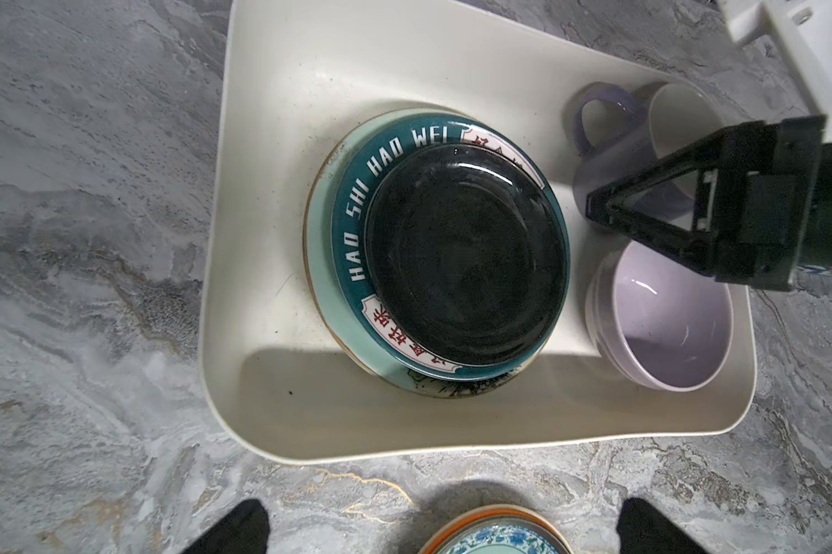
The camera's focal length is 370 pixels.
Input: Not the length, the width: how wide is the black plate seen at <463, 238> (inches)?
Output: 6.0
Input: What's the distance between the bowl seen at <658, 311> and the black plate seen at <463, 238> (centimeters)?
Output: 18.1
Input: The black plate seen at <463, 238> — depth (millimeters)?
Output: 279
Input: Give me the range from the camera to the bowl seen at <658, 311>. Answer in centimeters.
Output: 31.9
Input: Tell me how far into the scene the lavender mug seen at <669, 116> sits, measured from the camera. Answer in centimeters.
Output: 26.7
